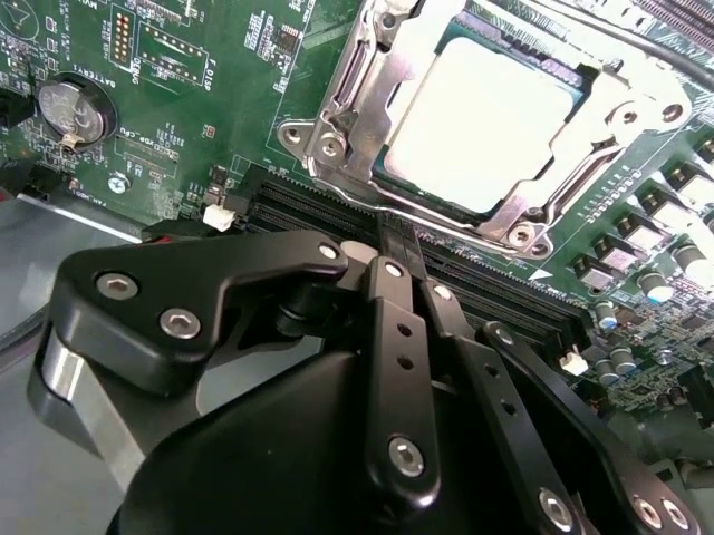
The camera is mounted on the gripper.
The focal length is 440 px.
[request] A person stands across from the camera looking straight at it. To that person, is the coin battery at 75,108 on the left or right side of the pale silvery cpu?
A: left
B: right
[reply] B
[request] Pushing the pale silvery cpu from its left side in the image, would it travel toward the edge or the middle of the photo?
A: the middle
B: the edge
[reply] B
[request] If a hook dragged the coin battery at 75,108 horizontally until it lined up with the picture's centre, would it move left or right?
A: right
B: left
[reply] A
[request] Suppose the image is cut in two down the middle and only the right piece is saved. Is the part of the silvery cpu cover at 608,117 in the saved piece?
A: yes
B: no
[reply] A
